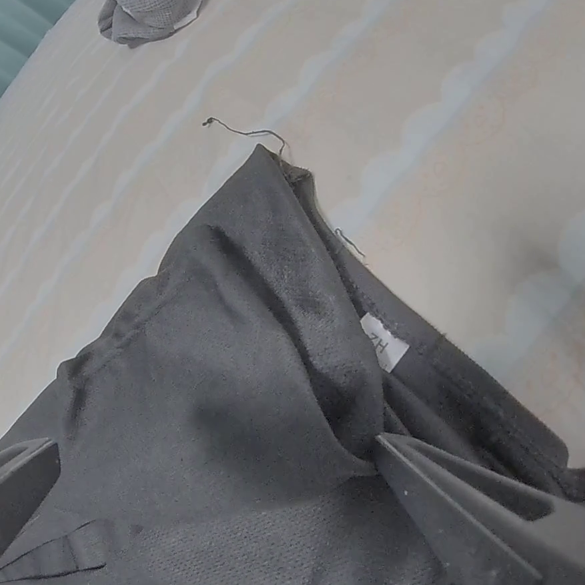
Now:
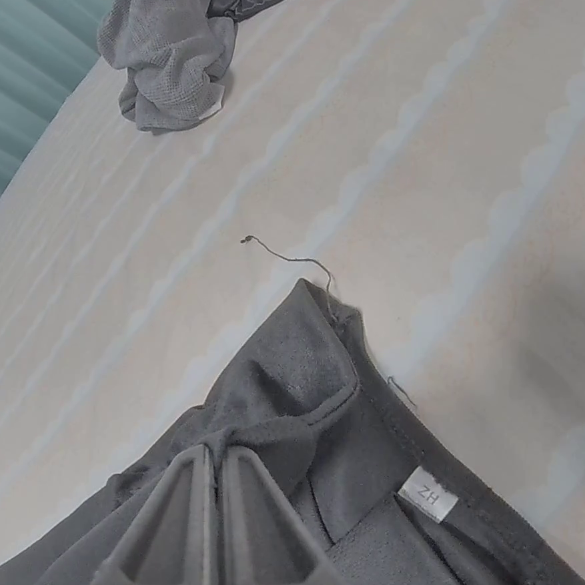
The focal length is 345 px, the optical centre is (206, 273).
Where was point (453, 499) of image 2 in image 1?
[403, 347]
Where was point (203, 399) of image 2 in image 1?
[156, 269]
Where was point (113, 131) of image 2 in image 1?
[92, 51]
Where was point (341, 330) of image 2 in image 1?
[294, 189]
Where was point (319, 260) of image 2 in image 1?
[276, 131]
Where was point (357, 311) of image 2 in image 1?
[308, 173]
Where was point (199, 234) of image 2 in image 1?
[165, 126]
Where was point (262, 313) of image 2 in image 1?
[218, 186]
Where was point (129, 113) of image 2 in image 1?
[107, 31]
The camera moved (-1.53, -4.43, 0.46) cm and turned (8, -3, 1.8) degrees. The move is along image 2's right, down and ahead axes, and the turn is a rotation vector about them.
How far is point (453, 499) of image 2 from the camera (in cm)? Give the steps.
Match in image 1: (403, 347)
Lens distortion: too large to triangulate
Estimated depth ≈ 9.5 cm
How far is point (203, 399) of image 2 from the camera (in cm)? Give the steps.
Match in image 1: (156, 269)
Lens distortion: small
Corrected for the turn = (156, 269) rotated by (-8, 3, -1.8) degrees = (175, 319)
Parallax in y = 319 − 399 = -80 px
Pixels from centre = 319 − 273 = 46 px
Depth = (focal length × move down − pixels from centre × move ahead) / parallax = (345 × (-4.43) − 46 × 0.46) / (-80) = (-1528.35 − 21.16) / (-80) = -1549.51 / (-80) = 19.4 cm
